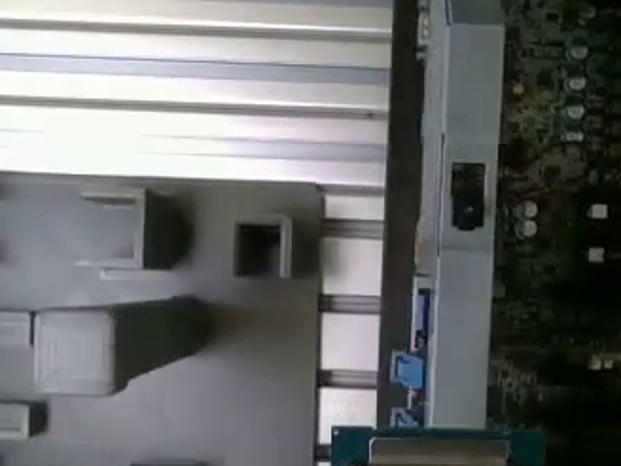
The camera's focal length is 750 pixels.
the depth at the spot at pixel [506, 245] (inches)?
Roughly 14.4 inches.
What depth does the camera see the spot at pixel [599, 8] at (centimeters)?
36.6 centimeters from the camera.
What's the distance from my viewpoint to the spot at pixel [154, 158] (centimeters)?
I'd say 40.5 centimeters.
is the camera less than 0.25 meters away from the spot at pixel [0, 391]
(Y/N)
N
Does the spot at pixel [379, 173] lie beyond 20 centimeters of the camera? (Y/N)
Y
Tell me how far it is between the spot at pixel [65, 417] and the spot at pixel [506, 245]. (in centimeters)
Close to 24.4 centimeters.
